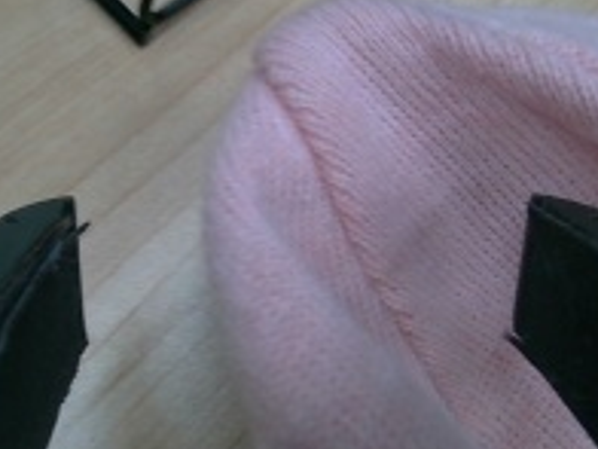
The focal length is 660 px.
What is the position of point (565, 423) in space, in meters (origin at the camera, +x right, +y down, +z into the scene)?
(0.047, 0.035, 0.124)

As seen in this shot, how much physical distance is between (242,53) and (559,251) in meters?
0.096

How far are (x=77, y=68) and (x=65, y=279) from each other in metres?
0.084

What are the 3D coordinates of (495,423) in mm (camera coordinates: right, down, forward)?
(35, 35, 123)

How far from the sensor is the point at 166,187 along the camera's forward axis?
14.9 centimetres

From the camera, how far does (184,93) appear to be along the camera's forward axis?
157mm

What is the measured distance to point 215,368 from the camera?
0.137 metres

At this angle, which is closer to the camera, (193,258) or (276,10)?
(193,258)

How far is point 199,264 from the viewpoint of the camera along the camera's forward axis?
144 mm

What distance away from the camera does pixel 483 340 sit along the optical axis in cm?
13.1

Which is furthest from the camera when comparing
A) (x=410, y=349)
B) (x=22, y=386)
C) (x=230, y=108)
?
(x=230, y=108)

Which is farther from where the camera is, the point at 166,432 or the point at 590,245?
the point at 166,432

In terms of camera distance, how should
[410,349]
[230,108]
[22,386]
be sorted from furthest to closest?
[230,108]
[410,349]
[22,386]

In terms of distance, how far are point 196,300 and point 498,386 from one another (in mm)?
62

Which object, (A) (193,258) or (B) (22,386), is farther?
(A) (193,258)

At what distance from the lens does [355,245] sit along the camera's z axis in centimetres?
13.3

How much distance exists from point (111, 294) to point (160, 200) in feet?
0.078

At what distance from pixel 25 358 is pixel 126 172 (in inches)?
3.12

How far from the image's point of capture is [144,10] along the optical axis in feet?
0.517

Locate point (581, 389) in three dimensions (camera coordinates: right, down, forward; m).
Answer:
(0.037, 0.022, 0.092)

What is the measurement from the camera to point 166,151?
0.151 meters

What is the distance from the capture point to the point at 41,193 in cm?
14.4

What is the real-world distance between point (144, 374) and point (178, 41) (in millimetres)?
81
